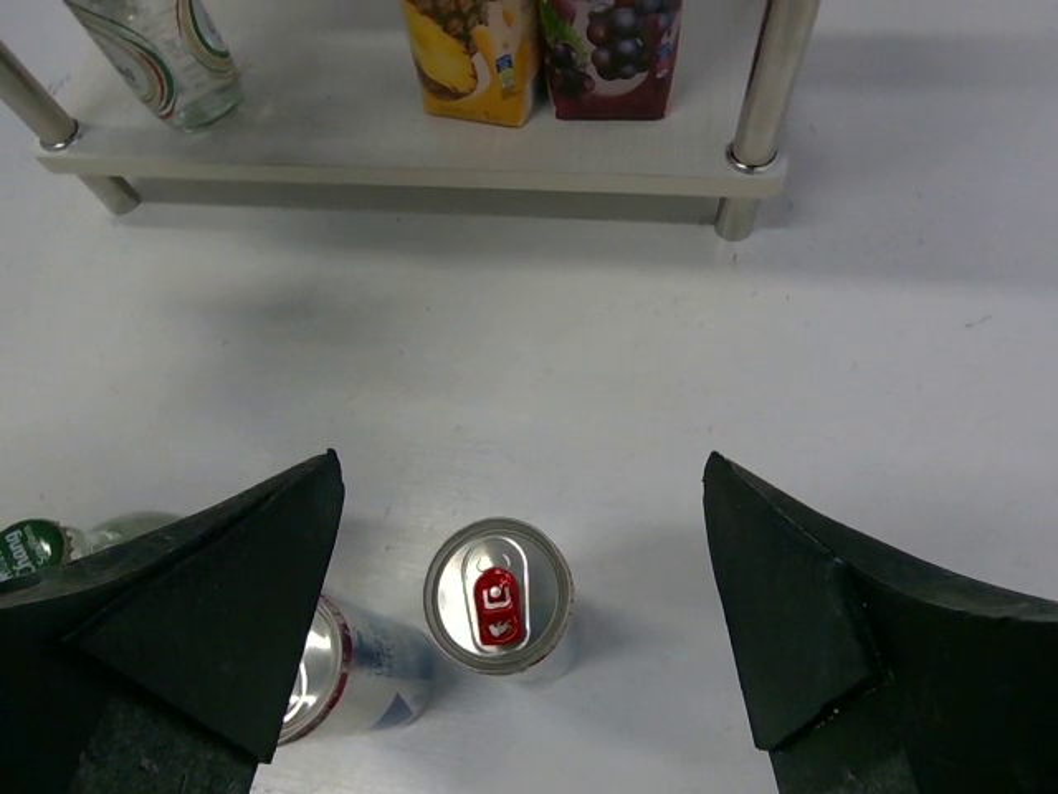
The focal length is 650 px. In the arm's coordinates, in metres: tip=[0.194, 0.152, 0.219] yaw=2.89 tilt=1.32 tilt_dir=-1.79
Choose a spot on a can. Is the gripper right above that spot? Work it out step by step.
Can: at (498, 594)
Where the gripper would land: (556, 552)
Gap right in the image: about -0.019 m
Gap up in the image: about -0.014 m
Image right, in the arm's axes = (cos(yaw), sin(yaw)) = (cos(2.89), sin(2.89)) = (-0.969, 0.249)
Image up, in the arm's axes = (-sin(yaw), cos(yaw)) = (-0.249, -0.969)
Move = gap right * image right + gap up * image up = -0.019 * (-0.969, 0.249) + (-0.014) * (-0.249, -0.969) = (0.022, 0.009) m
Goal = tip + move = (0.194, 0.152) + (0.022, 0.009) = (0.216, 0.161) m
Distance to move = sqrt(0.022^2 + 0.009^2) = 0.024 m
Lined up (within 0.02 m)? 0.024 >= 0.02, so no
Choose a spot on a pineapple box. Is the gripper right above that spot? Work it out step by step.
Pineapple box: at (475, 48)
Where the gripper would land: (556, 552)
Gap right in the image: about -0.044 m
Gap up in the image: about 0.277 m
Image right, in the arm's axes = (cos(yaw), sin(yaw)) = (cos(2.89), sin(2.89)) = (-0.969, 0.249)
Image up, in the arm's axes = (-sin(yaw), cos(yaw)) = (-0.249, -0.969)
Move = gap right * image right + gap up * image up = -0.044 * (-0.969, 0.249) + 0.277 * (-0.249, -0.969) = (-0.026, -0.279) m
Goal = tip + move = (0.194, 0.152) + (-0.026, -0.279) = (0.168, -0.127) m
Distance to move = sqrt((-0.026)^2 + (-0.279)^2) = 0.280 m
Lined up (within 0.02 m)? 0.280 >= 0.02, so no
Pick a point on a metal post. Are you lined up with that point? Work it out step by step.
Metal post: at (787, 25)
Where the gripper would land: (556, 552)
Gap right in the image: about 0.111 m
Gap up in the image: about 0.236 m
Image right, in the arm's axes = (cos(yaw), sin(yaw)) = (cos(2.89), sin(2.89)) = (-0.969, 0.249)
Image up, in the arm's axes = (-sin(yaw), cos(yaw)) = (-0.249, -0.969)
Move = gap right * image right + gap up * image up = 0.111 * (-0.969, 0.249) + 0.236 * (-0.249, -0.969) = (-0.166, -0.201) m
Goal = tip + move = (0.194, 0.152) + (-0.166, -0.201) = (0.028, -0.049) m
Distance to move = sqrt((-0.166)^2 + (-0.201)^2) = 0.261 m
Lined up (within 0.02 m)? 0.261 >= 0.02, so no
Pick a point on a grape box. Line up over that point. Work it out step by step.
Grape box: at (607, 48)
Where the gripper would land: (556, 552)
Gap right in the image: about 0.028 m
Gap up in the image: about 0.274 m
Image right, in the arm's axes = (cos(yaw), sin(yaw)) = (cos(2.89), sin(2.89)) = (-0.969, 0.249)
Image up, in the arm's axes = (-sin(yaw), cos(yaw)) = (-0.249, -0.969)
Move = gap right * image right + gap up * image up = 0.028 * (-0.969, 0.249) + 0.274 * (-0.249, -0.969) = (-0.095, -0.259) m
Goal = tip + move = (0.194, 0.152) + (-0.095, -0.259) = (0.099, -0.107) m
Distance to move = sqrt((-0.095)^2 + (-0.259)^2) = 0.276 m
Lined up before moving (within 0.02 m)? 0.276 >= 0.02, so no
